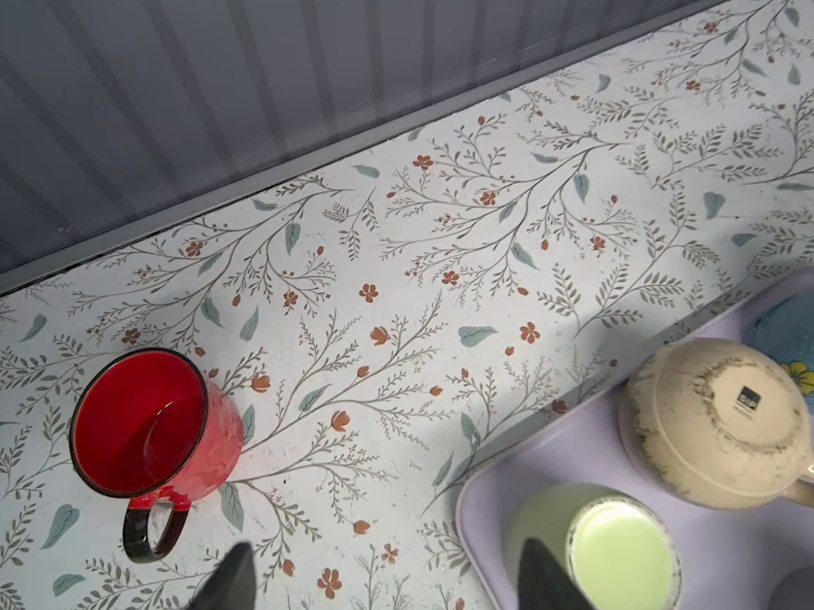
Prompt: from the fingertips, is the glossy red ceramic mug located at 152,428 under 60 centimetres away
Response: Yes.

